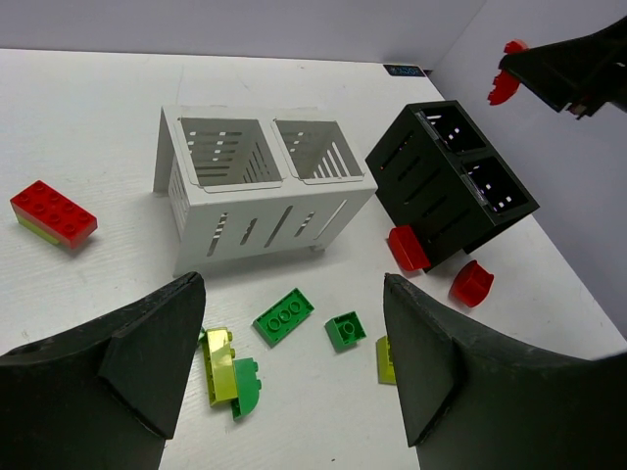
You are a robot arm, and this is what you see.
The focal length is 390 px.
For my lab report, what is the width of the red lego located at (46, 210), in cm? Looks like 3.6cm.
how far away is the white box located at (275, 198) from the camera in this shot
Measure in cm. 33.2cm from the camera.
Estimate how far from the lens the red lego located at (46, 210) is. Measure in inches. Looks like 13.5in.
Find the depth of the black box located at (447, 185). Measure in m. The camera is 0.468m from the black box located at (447, 185).
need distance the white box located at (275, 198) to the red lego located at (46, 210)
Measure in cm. The distance is about 20.8cm.
